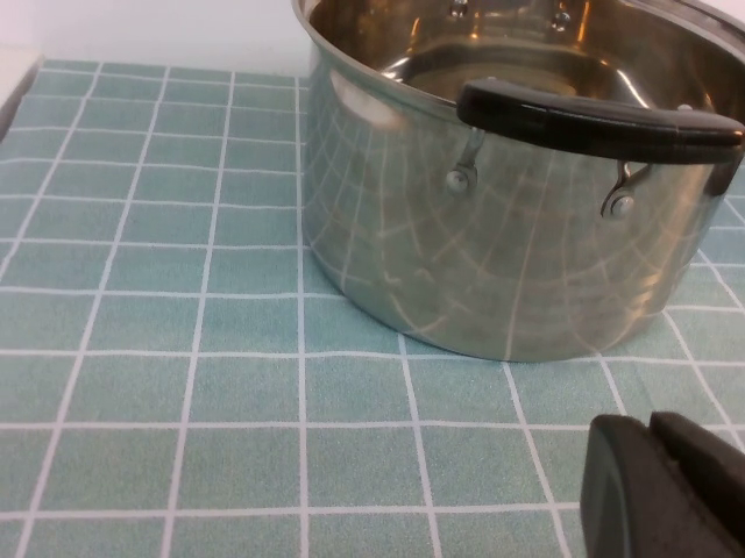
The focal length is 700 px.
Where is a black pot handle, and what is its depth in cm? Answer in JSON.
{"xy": [577, 124], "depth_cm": 15.7}
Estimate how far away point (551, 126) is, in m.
0.158
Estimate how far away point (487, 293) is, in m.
0.239
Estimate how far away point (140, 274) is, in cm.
28.2
